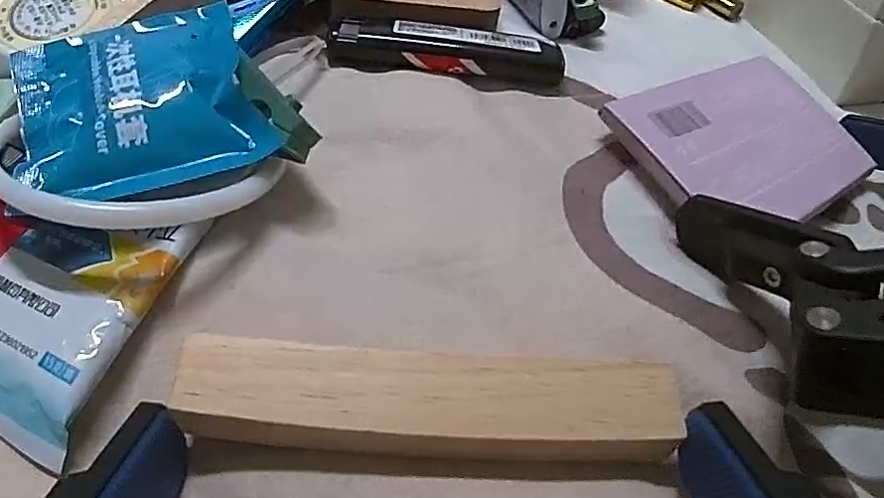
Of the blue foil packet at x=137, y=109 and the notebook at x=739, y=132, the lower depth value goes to the blue foil packet.
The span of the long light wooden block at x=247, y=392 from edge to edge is 1.8 centimeters.
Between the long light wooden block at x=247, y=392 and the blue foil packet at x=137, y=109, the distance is 7.1 centimeters.
